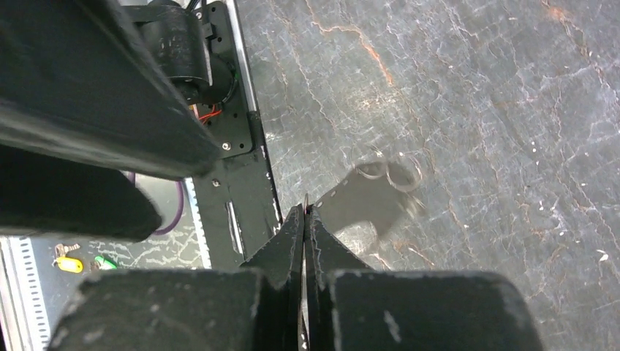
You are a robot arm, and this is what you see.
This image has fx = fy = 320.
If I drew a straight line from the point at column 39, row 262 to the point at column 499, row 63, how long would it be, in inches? 29 inches
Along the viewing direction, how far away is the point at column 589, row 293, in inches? 12 inches
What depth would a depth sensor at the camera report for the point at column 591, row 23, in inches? 12 inches
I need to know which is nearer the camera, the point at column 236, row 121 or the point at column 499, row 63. The point at column 499, row 63
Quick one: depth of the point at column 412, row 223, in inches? 14 inches
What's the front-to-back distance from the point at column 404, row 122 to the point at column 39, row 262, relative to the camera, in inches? 7 inches
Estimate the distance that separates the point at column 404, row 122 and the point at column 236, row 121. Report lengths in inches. 8 inches
